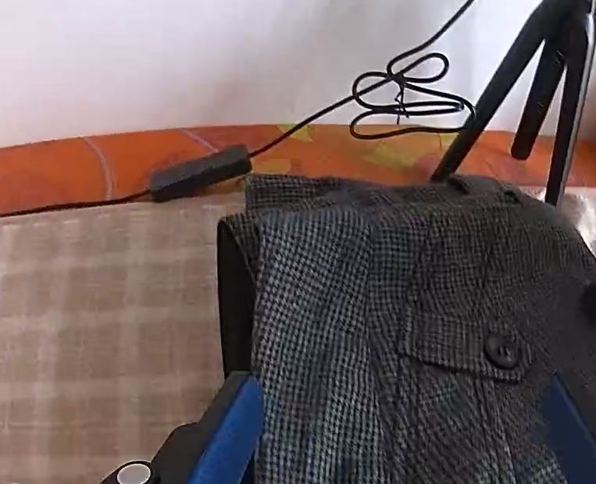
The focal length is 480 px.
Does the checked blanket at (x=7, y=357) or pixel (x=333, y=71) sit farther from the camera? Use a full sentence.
Of the checked blanket at (x=7, y=357) and pixel (x=333, y=71), the one with the larger depth is pixel (x=333, y=71).
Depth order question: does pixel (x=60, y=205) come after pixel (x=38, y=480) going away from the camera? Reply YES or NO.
YES
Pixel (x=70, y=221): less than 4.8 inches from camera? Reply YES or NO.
NO
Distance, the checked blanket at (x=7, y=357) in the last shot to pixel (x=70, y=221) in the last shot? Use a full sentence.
In the real scene, the checked blanket at (x=7, y=357) in the last shot and pixel (x=70, y=221) in the last shot are separated by 3.8 inches, point to point.
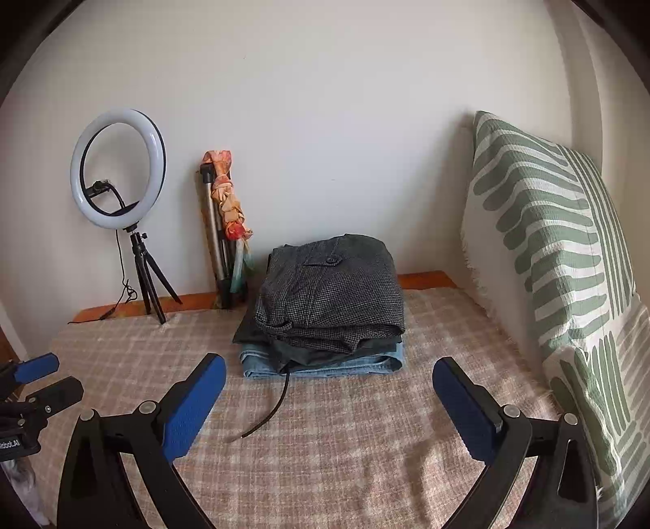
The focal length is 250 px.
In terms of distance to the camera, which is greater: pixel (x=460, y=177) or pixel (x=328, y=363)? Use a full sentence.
Checking pixel (x=460, y=177) against pixel (x=328, y=363), the farther from the camera turns out to be pixel (x=460, y=177).
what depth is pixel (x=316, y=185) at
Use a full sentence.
The estimated depth of pixel (x=316, y=185) from the camera is 18.8 inches.
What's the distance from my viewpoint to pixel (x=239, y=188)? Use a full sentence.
The distance from the camera to pixel (x=239, y=188) comes out to 18.0 inches.
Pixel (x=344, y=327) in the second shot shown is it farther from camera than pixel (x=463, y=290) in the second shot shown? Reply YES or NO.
NO
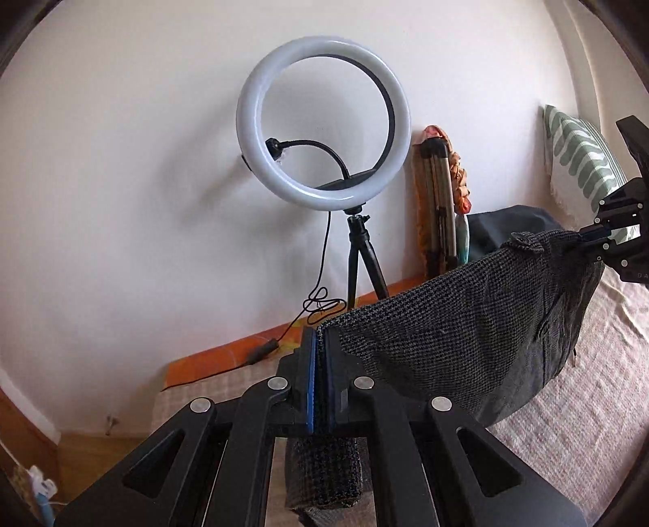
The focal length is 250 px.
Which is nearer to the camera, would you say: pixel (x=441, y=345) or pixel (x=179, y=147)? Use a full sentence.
Of pixel (x=179, y=147) and pixel (x=441, y=345), the one nearer the lens is pixel (x=441, y=345).
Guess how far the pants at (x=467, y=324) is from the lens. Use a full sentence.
The range from the camera to the pants at (x=467, y=324) is 5.7 inches.
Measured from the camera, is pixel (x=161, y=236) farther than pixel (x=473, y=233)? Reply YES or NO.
NO
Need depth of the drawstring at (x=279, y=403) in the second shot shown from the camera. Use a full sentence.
The distance from the camera to the drawstring at (x=279, y=403) in the second shot shown is 11.8 inches.
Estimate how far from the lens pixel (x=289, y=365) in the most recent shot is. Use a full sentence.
The photo places pixel (x=289, y=365) in the most recent shot at a depth of 3.7 inches.
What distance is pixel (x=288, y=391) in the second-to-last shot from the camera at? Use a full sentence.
From where the picture was taken, pixel (x=288, y=391) in the second-to-last shot is about 12.8 inches away.
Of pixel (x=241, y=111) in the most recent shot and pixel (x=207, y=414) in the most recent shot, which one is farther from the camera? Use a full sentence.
Of pixel (x=207, y=414) in the most recent shot and pixel (x=241, y=111) in the most recent shot, the camera is farther from pixel (x=241, y=111) in the most recent shot.
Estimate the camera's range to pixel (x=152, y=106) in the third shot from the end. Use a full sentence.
Pixel (x=152, y=106) in the third shot from the end has a depth from the camera of 13.2 inches.
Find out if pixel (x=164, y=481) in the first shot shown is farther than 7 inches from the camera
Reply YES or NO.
NO
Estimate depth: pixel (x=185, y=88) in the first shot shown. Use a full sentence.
The range from the camera to pixel (x=185, y=88) in the first shot shown is 12.9 inches.
